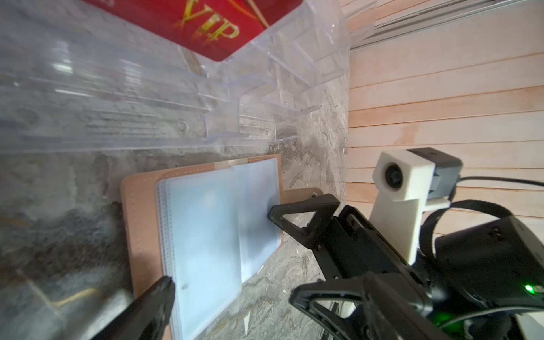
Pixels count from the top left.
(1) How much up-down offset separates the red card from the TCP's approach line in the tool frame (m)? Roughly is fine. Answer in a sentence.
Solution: To line the gripper up with the red card in its own frame, it must move 0.10 meters up.
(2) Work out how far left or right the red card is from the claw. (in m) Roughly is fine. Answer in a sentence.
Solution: Centering the tool tip on the red card calls for a sideways translation of 0.02 meters left.
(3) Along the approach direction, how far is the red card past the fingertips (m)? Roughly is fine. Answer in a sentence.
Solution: In the gripper's forward direction, the gap from the tips to the red card measures 0.04 meters.
